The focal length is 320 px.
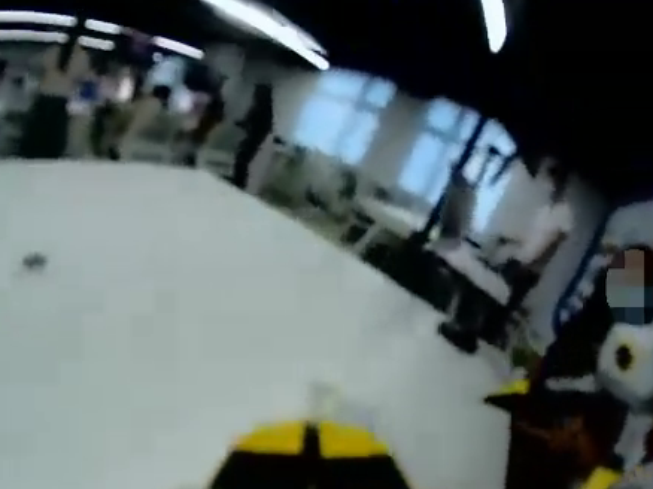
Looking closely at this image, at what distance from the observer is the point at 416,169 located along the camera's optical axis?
13.087ft

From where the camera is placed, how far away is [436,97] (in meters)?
3.820

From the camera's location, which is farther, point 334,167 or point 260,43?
point 260,43

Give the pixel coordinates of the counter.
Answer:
(43,361)

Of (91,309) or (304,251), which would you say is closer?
(91,309)

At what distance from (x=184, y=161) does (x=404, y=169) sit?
9.102 ft

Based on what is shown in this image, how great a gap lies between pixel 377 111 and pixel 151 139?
318.3 cm

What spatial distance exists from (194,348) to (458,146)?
417.9cm

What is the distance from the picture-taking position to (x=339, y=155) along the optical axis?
445.7 centimetres

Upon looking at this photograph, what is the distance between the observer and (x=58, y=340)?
20.6cm

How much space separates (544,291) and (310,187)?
343.6 cm

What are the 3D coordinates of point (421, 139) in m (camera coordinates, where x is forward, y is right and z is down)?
(3.963, 1.289, -1.445)

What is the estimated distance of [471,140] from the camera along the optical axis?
32.59 inches

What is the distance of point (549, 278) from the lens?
10.355ft

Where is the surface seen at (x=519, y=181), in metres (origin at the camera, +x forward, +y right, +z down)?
(3.396, 2.464, -0.858)

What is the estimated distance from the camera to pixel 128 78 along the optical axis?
2289 millimetres

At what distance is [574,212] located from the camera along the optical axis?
119.89 inches
